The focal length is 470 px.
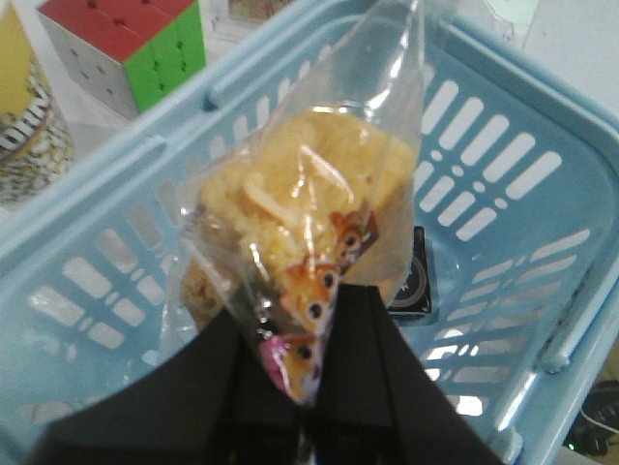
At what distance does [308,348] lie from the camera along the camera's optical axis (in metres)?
0.086

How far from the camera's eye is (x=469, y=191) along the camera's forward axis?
353 millimetres

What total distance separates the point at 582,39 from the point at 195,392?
0.619 meters

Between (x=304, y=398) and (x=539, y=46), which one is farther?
(x=539, y=46)

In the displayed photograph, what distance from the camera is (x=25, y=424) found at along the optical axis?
0.629 feet

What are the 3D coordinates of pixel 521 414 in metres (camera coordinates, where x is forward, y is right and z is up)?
(0.207, 0.092, -0.088)

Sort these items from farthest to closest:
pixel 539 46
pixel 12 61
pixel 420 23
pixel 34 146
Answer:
pixel 539 46 → pixel 34 146 → pixel 12 61 → pixel 420 23

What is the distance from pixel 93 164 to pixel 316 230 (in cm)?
15.5

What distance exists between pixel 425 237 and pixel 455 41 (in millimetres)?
180

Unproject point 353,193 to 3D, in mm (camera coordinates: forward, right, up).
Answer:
(110, 10, 4)

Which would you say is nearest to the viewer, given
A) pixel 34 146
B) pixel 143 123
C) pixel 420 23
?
pixel 420 23

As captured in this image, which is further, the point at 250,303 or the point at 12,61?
the point at 12,61

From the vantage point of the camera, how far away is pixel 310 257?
0.305 ft

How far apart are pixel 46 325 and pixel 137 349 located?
0.111 meters

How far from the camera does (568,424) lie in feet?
0.634

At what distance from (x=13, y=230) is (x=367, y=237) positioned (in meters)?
0.159

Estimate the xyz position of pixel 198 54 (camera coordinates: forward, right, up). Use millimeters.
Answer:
(440, -103, 144)

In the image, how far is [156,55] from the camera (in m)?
0.388

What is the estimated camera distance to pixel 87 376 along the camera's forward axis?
27.9cm

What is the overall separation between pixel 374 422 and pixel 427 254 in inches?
13.46

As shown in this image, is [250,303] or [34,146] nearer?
[250,303]

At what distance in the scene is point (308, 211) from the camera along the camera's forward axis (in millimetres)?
100

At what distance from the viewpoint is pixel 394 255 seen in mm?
140
